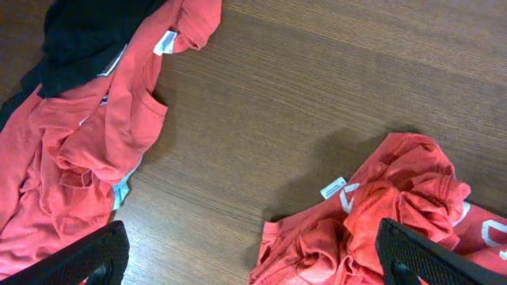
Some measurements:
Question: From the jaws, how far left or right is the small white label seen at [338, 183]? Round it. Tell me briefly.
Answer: Looks like 11 cm to the right.

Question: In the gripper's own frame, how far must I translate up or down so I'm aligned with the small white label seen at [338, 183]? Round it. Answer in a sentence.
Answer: It's 11 cm down in the gripper's frame.

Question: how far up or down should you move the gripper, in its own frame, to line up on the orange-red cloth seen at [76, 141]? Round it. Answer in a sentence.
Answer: The gripper should go 6 cm down.

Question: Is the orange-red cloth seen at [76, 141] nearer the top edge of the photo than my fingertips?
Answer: Yes.

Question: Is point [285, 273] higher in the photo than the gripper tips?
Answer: No.

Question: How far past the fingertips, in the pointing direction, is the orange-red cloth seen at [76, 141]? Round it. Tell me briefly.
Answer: 20 cm.

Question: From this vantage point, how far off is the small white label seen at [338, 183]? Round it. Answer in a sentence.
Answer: That's 32 cm.

